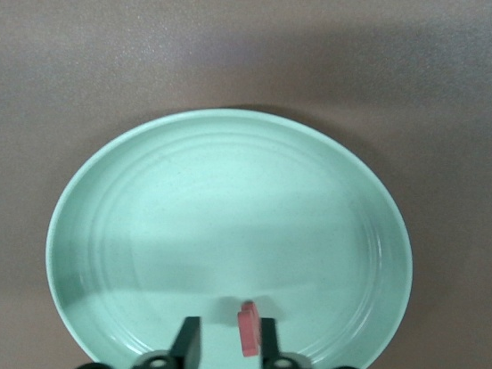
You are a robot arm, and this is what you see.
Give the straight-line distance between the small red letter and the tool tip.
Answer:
37 mm
